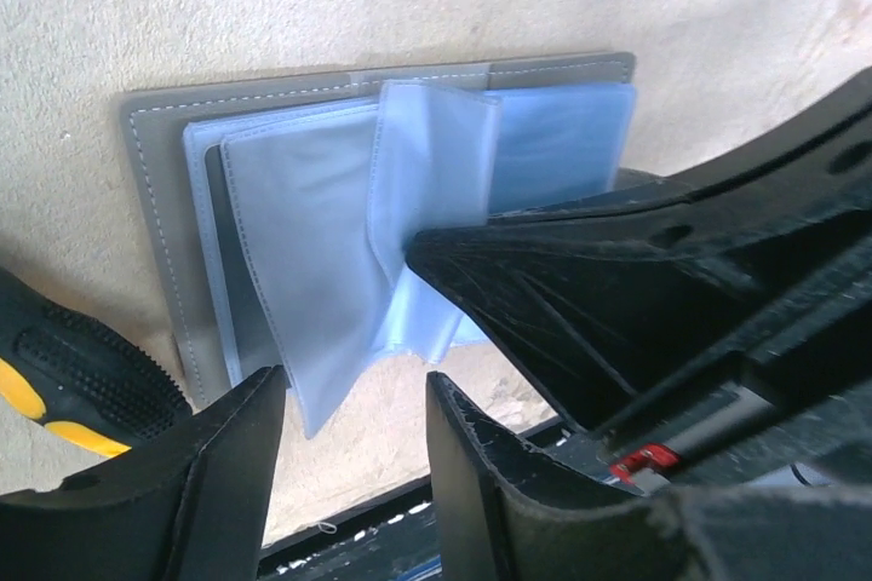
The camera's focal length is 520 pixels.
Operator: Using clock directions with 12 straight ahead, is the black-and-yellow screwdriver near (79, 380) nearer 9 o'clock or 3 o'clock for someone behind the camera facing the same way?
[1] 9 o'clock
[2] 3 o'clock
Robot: [1] 9 o'clock
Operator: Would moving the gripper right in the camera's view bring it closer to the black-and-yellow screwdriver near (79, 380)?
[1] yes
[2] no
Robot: [2] no
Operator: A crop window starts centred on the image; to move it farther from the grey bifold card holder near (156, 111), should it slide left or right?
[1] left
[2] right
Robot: [2] right
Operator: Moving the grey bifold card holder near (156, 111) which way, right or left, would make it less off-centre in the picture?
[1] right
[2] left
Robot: [1] right
